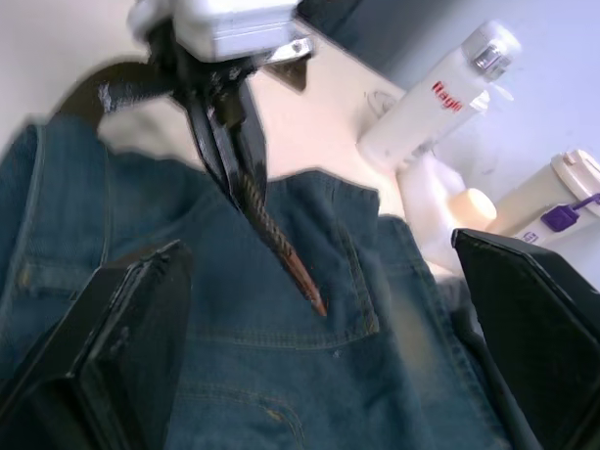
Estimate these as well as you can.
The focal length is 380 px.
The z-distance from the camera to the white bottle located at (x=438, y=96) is 44.3 cm.
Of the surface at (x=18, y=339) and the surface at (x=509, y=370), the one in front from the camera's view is the surface at (x=509, y=370).
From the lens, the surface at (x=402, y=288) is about 40.5 cm away.
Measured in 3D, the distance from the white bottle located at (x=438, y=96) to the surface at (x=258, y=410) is 38.5 cm.
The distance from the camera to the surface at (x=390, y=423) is 27.7 cm.
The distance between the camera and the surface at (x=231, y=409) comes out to 22.3 cm.
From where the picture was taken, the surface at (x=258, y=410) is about 23.4 cm away.
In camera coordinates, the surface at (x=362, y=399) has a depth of 27.7 cm.
